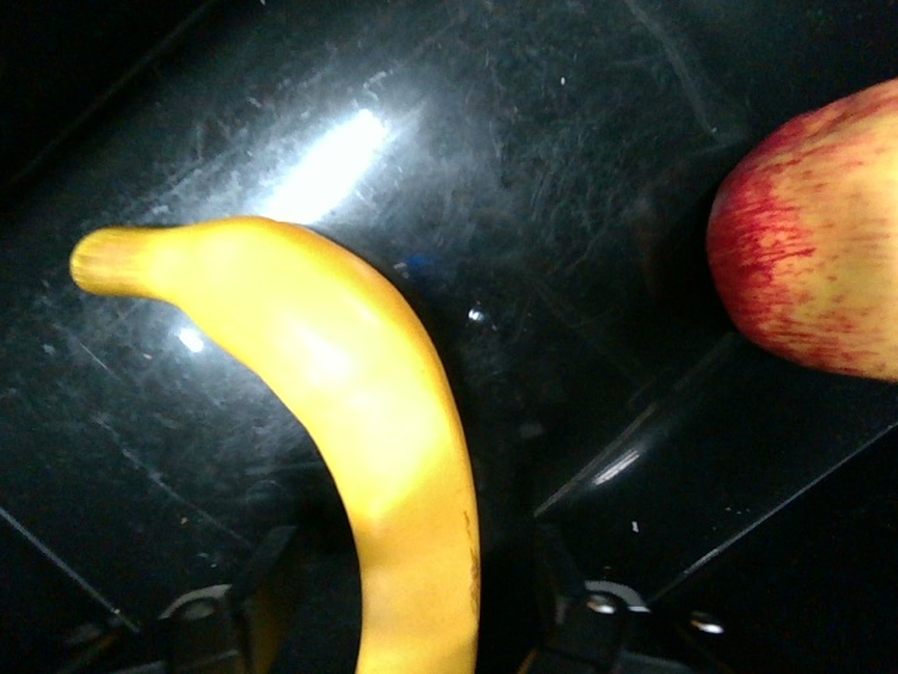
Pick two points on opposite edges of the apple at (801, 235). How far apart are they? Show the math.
Real span ≈ 5.8 cm
Endpoints: (801, 114), (801, 364)
Apparent span = 364 - 114 = 250 px
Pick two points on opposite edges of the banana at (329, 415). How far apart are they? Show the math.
Real span ≈ 12.3 cm
Endpoints: (192, 224), (477, 620)
Apparent span = sqrt((477 - 192)^2 + (620 - 224)^2) = 488 px
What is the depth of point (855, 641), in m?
0.136
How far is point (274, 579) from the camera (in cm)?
13.3
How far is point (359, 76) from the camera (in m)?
0.144
